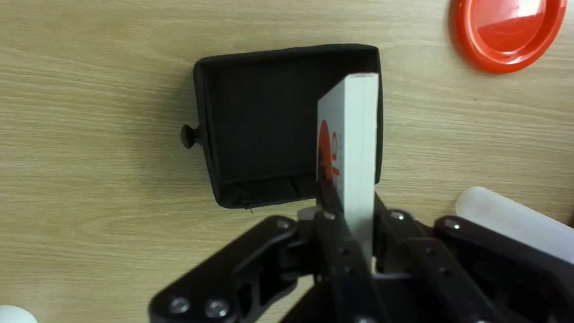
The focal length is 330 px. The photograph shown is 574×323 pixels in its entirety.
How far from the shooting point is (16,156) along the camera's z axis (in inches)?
12.66

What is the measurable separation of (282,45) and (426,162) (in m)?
0.23

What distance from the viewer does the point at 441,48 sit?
0.37m

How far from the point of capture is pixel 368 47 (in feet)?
0.95

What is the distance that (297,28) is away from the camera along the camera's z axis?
0.34 metres

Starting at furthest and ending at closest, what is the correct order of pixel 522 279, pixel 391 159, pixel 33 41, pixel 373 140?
1. pixel 391 159
2. pixel 33 41
3. pixel 373 140
4. pixel 522 279

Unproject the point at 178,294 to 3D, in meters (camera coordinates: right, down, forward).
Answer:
(-0.028, 0.034, 0.086)

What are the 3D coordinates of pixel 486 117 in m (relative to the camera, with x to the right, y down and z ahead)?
(0.248, -0.057, 0.409)

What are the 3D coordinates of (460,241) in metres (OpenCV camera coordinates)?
(0.060, 0.027, 0.113)

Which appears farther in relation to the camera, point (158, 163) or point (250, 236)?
point (158, 163)

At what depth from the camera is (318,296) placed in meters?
0.09

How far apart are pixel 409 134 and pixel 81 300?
42.8 cm

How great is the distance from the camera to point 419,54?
0.37 metres

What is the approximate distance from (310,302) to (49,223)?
36.4 centimetres

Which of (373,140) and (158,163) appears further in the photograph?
(158,163)

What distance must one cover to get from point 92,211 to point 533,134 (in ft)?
1.77

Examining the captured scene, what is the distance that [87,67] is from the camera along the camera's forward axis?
0.31 m

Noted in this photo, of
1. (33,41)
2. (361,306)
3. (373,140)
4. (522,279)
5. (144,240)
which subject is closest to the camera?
(361,306)

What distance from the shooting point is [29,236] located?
13.60 inches

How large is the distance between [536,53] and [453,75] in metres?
0.10

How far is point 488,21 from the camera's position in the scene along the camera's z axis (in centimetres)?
37.4

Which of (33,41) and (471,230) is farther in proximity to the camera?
(33,41)

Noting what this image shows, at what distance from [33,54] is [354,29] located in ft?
1.01
